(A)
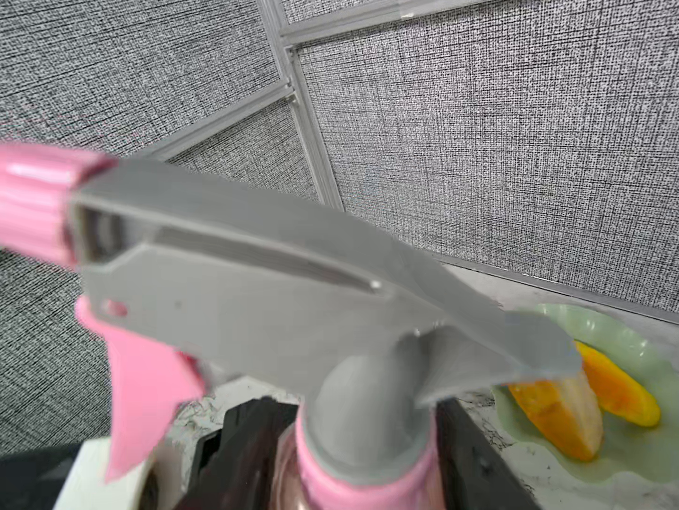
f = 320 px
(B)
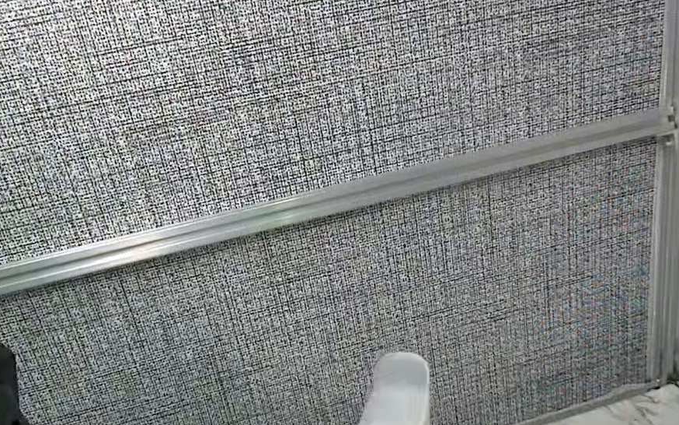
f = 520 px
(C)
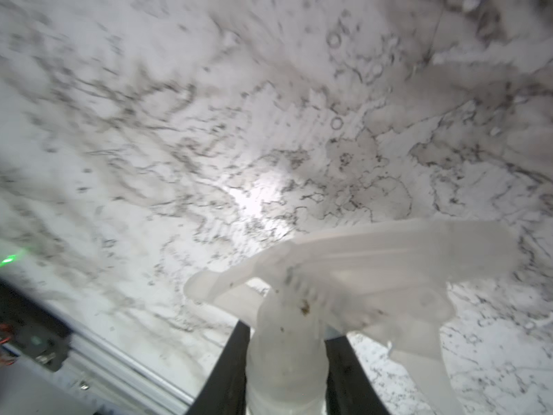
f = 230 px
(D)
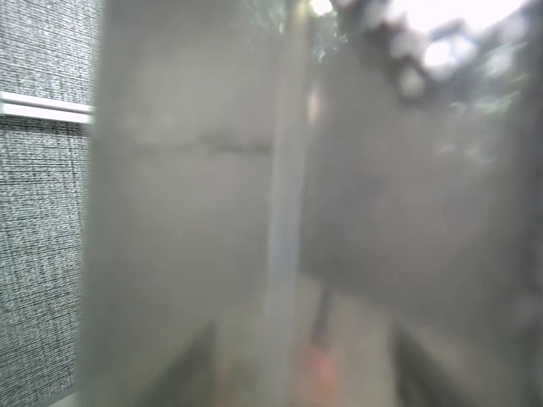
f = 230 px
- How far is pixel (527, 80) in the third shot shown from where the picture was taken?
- approx. 7.9 cm
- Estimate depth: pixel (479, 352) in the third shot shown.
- approx. 12.8 cm
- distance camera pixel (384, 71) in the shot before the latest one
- approx. 9.0 cm
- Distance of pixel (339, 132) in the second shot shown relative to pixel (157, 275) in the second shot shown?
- approx. 29.2 cm
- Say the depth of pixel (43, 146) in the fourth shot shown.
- approx. 41.0 cm
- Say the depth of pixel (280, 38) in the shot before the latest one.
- approx. 9.6 cm
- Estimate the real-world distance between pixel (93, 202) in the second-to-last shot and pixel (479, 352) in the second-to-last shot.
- approx. 25.3 cm
